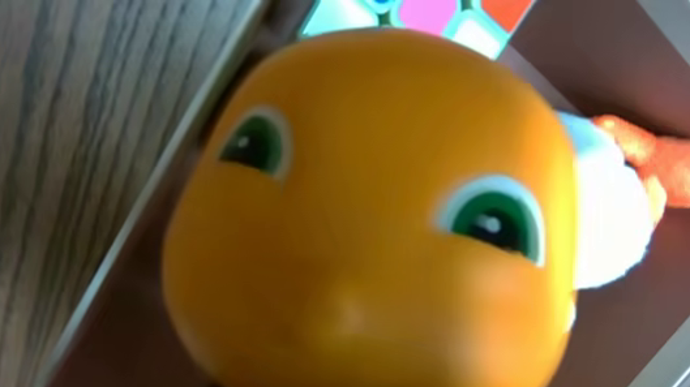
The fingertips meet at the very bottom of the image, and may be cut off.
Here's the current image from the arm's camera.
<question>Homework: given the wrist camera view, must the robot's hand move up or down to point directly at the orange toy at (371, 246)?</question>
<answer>To face the orange toy at (371, 246) head-on, the arm should shift in its camera frame up.</answer>
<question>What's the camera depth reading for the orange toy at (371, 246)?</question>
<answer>Measured from the camera, the orange toy at (371, 246) is 6.1 centimeters away.</answer>
